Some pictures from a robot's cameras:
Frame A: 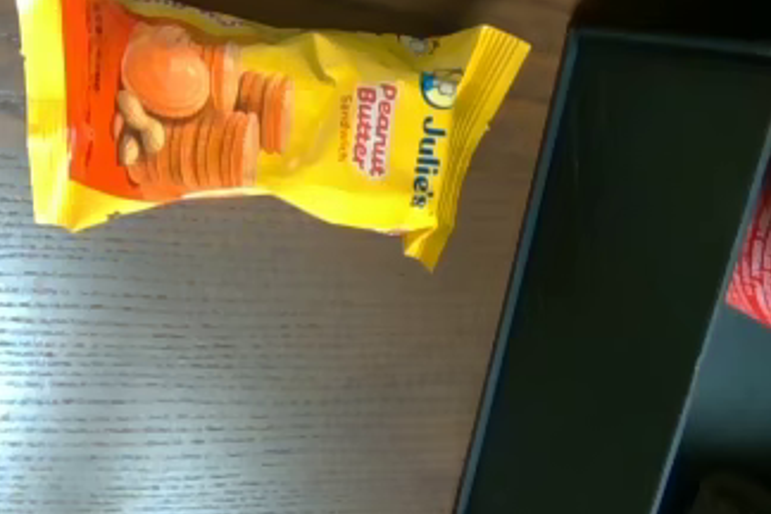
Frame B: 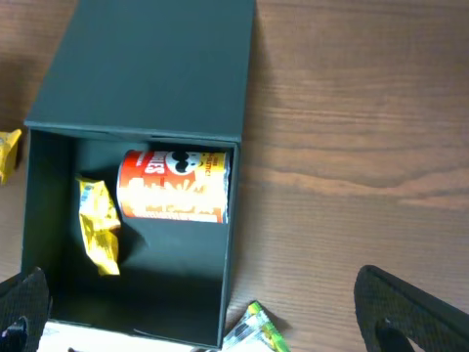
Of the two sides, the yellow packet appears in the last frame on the left.
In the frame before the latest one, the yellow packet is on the left.
